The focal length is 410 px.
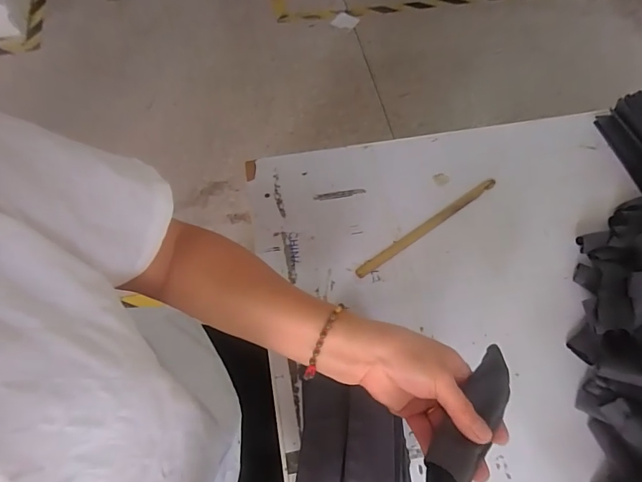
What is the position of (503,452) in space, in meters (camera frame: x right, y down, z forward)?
(0.212, 0.245, 0.478)

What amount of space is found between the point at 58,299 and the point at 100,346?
3.7 cm

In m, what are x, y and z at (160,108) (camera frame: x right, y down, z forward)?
(-0.760, -0.629, 1.952)

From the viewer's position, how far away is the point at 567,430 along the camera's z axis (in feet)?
1.61

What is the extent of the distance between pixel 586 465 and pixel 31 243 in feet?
1.91

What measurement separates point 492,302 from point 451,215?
0.14 metres

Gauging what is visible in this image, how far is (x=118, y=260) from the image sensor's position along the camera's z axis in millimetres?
301

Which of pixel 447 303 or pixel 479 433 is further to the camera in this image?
pixel 447 303

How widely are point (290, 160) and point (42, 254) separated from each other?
1.488ft

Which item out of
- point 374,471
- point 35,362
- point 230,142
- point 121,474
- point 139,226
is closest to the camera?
point 35,362

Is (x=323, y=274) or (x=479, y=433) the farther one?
(x=323, y=274)

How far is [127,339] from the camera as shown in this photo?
0.27 meters

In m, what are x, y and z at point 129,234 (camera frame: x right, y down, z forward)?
(-0.144, -0.005, 0.311)

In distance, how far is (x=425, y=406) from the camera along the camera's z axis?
369mm

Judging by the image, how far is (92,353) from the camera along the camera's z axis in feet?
0.80

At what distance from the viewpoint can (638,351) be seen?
0.47 meters

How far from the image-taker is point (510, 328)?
1.790 ft

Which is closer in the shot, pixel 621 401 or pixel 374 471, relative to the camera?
pixel 374 471

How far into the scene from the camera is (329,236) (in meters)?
0.60

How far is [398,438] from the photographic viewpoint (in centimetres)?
40.9

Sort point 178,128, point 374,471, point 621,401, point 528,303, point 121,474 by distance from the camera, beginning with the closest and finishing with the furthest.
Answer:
1. point 121,474
2. point 374,471
3. point 621,401
4. point 528,303
5. point 178,128

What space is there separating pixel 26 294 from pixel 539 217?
0.63 meters

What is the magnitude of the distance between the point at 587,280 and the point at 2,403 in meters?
0.63
